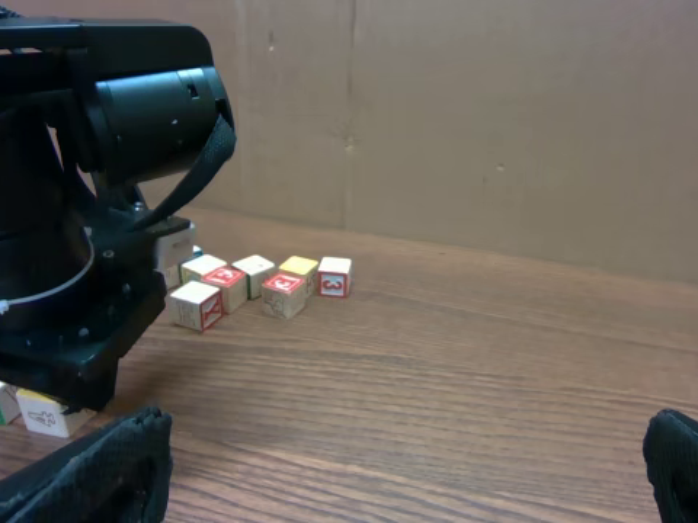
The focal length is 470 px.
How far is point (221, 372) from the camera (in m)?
0.36
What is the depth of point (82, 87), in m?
0.18
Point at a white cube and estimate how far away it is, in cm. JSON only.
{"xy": [48, 422], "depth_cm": 29.2}
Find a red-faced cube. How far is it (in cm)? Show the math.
Location: (335, 269)
Endpoints: (334, 257), (334, 295)
Size in pixels = 295 - 257 = 38 px
Actual size ≈ 3.9 cm
Distance from the camera = focal length × actual size / size in pixels = 470 × 3.9 / 38 = 48.2 cm
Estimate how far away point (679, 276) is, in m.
0.61
